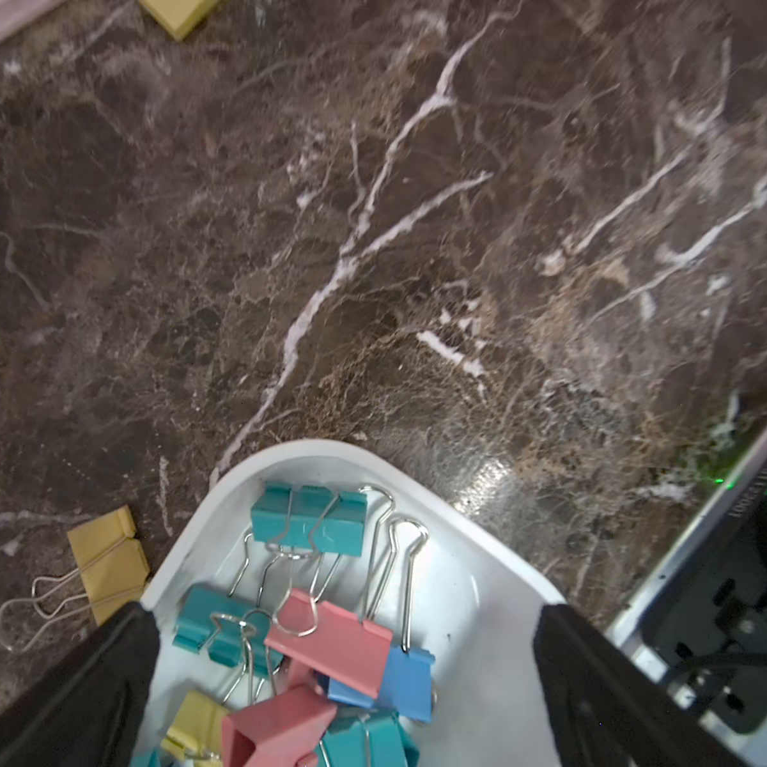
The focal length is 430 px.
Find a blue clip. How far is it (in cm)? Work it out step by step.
Location: (289, 512)
Endpoints: (251, 512), (364, 524)
Size in pixels = √((364 - 251)² + (524 - 512)²) = 114 px
True size ≈ 5.1 cm
Distance = focal length · true size / size in pixels = 430 · 5.1 / 114 = 19.2 cm
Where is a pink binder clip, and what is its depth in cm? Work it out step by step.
Location: (344, 645)
Endpoints: (278, 617), (385, 665)
Size in pixels = √((385 - 278)² + (665 - 617)²) = 117 px
True size ≈ 4.9 cm
Distance = focal length · true size / size in pixels = 430 · 4.9 / 117 = 18.0 cm
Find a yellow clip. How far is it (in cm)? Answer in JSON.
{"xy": [195, 733], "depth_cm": 19.6}
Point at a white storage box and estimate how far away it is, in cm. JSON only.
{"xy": [480, 592], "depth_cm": 21.6}
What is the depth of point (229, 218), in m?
0.23
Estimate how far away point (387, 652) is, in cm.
18.5
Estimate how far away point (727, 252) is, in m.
0.24
